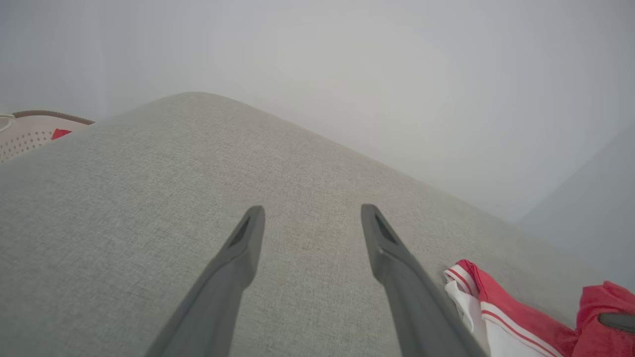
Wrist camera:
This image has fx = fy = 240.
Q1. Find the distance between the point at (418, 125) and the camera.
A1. 64.2 cm.

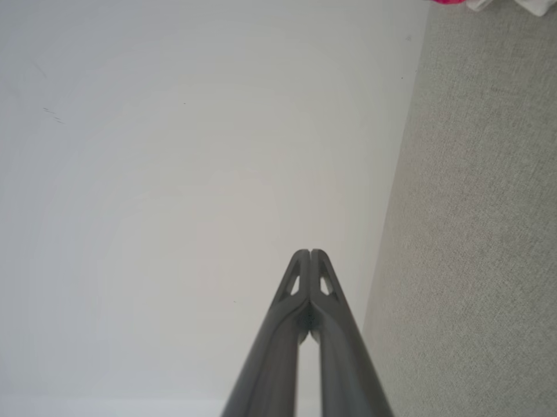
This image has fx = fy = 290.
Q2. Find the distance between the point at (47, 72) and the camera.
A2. 52.2 cm.

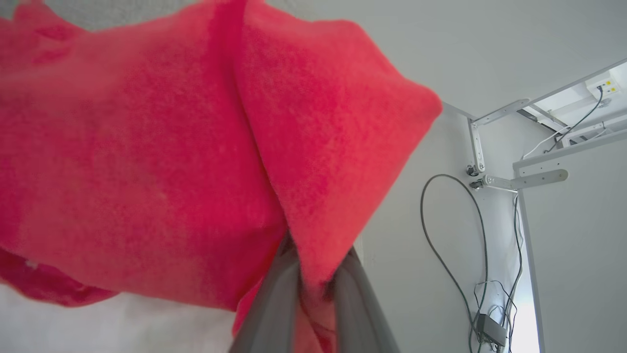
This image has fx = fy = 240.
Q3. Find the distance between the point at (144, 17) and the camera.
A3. 18.1 cm.

